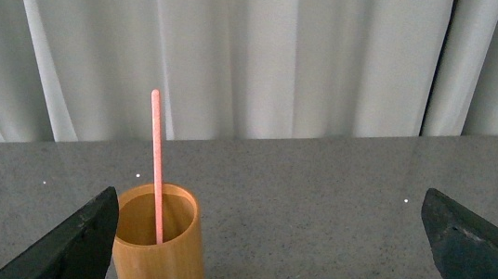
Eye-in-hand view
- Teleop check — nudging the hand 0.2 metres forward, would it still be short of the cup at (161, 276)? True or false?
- false
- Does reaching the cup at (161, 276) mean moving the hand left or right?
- left
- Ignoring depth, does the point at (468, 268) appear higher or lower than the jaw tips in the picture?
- lower
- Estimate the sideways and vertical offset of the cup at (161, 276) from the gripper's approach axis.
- left by 0.066 metres, down by 0.194 metres
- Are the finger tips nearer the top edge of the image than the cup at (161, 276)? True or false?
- true
